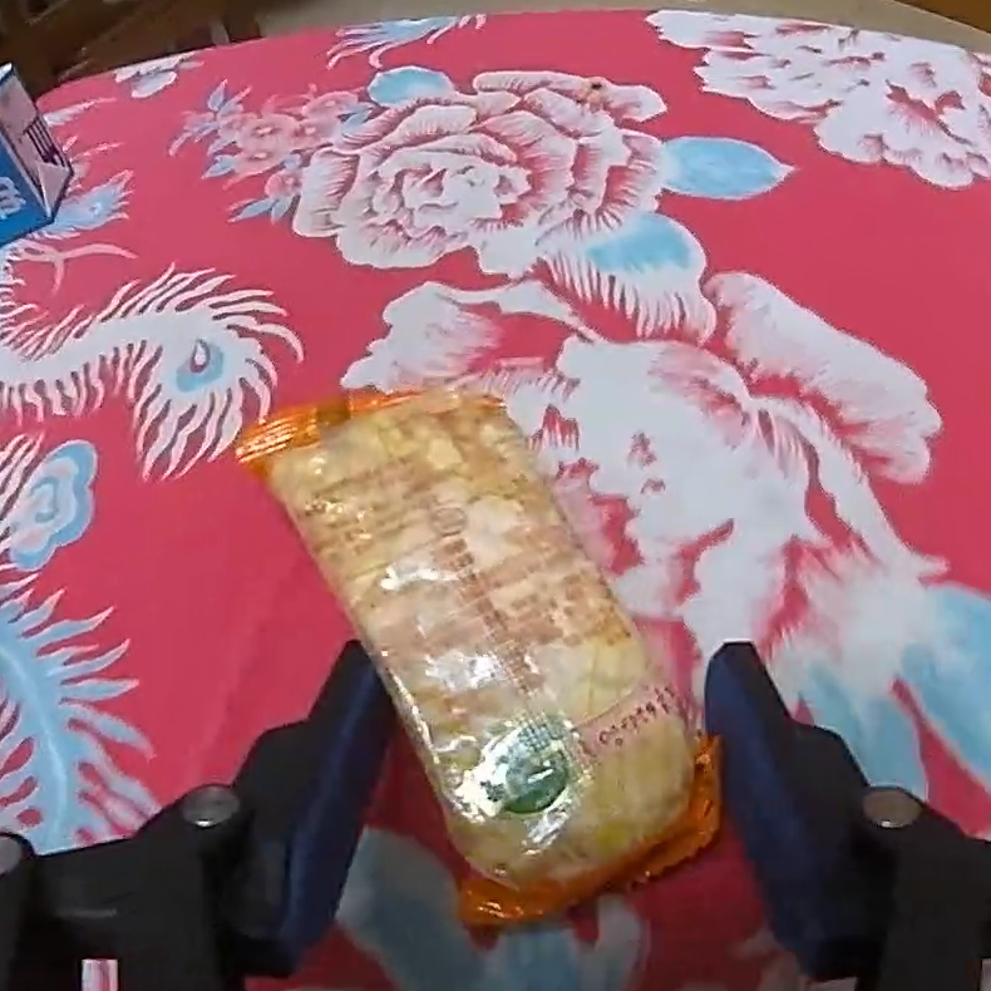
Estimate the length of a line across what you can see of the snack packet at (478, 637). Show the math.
Real span ≈ 3.8 cm
Endpoints: (388, 682), (603, 576)
Span in the image = √((603 − 388)² + (682 − 576)²) = 240 px
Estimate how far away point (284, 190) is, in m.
0.233
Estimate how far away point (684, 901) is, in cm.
10.9
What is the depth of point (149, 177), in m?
0.259
